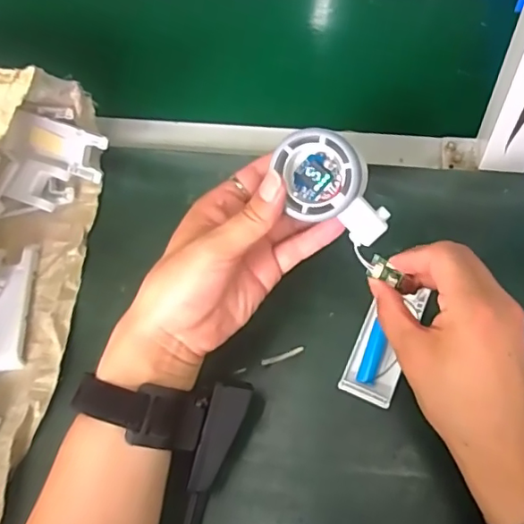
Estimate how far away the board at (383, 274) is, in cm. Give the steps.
Opposite edges: (367, 266), (402, 287)
Real size ≈ 2.8 cm
Size in the image = √((402 − 367)² + (287 − 266)²) = 41 px
Focal length ≈ 540 px
Depth = focal length × real size / size in the image = 540 × 2.8 / 41 = 36.9 cm
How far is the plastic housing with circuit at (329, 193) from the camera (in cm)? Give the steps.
Opposite edges: (277, 146), (385, 232)
Real size ≈ 8.6 cm
Size in the image = √((385 − 277)² + (232 − 146)²) = 138 px
Depth = focal length × real size / size in the image = 540 × 8.6 / 138 = 33.7 cm
